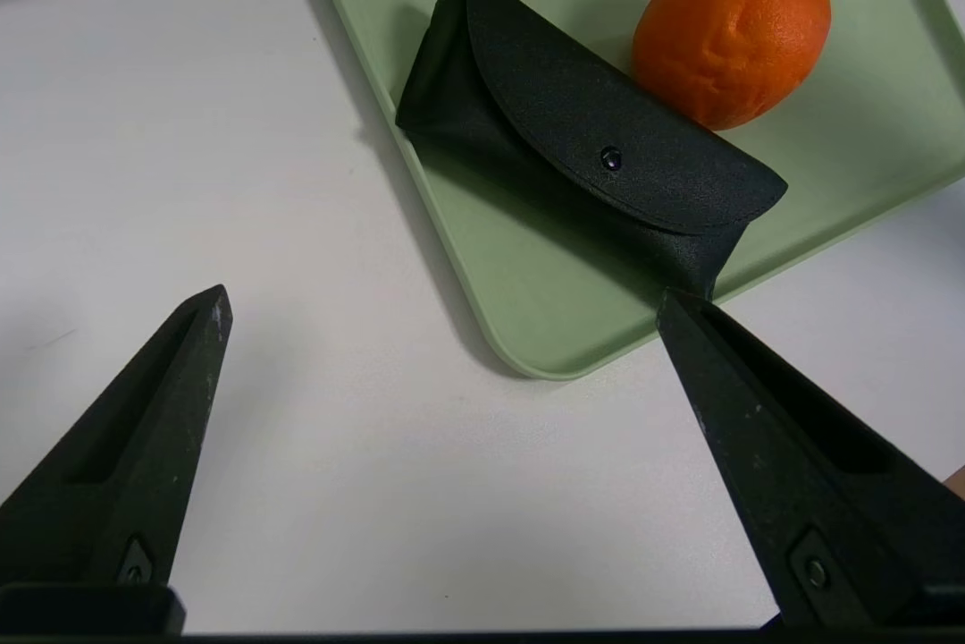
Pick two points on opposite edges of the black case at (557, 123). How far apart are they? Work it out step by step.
True span ≈ 15.8 cm
Opposite edges: (421, 44), (743, 231)
Apparent span = √((743 − 421)² + (231 − 44)²) = 372 px
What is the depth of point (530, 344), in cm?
24.8
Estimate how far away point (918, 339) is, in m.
0.316
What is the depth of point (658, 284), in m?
0.272
